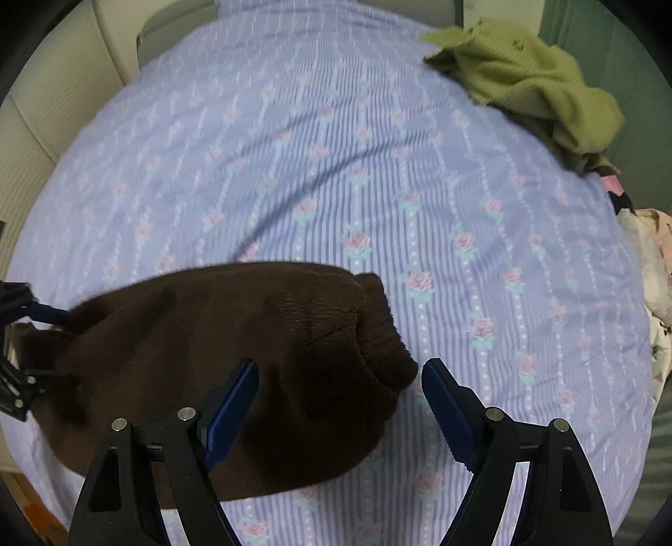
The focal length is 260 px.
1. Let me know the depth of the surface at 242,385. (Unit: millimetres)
92 millimetres
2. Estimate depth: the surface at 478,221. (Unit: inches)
9.1 inches
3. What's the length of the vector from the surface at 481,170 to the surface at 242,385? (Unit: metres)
0.321 metres
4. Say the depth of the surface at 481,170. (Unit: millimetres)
258 millimetres
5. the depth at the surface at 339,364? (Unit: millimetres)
132 millimetres
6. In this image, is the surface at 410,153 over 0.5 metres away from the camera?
no
